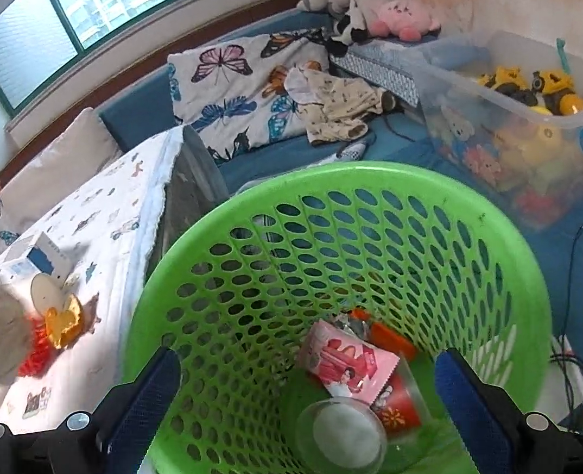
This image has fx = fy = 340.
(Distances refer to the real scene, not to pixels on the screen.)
Input: Determine the distance from pixel [144, 133] to pixel [346, 356]. Tell me briefly.
Output: As the crow flies, pixel [144, 133] to pixel [346, 356] is 47.9 in.
Input: Determine the distance from pixel [335, 117] to pixel [333, 243]. Tell me briefly.
Output: As the crow flies, pixel [335, 117] to pixel [333, 243] is 28.4 in.
Input: Determine the distance from pixel [70, 187] to pixel [508, 256]. Tell me briefly.
Output: As the crow flies, pixel [70, 187] to pixel [508, 256] is 54.0 in.
Input: Judging by depth only, is pixel [144, 133] nearer to the viewer than pixel [340, 211]? (yes/no)
Output: No
Input: From this vantage point, how far off is pixel [346, 356]? Use a full sentence.
Output: Seen from the camera, pixel [346, 356] lies at a depth of 12.3 in.
Input: farther from camera: pixel [70, 187] or pixel [335, 117]? Use a full sentence.
Output: In this photo, of pixel [70, 187] and pixel [335, 117], the more distant one is pixel [70, 187].
Input: Looking at this photo, what's the depth of pixel [508, 256]? Tell me briefly.
Output: Measured from the camera, pixel [508, 256] is 6.8 in away.
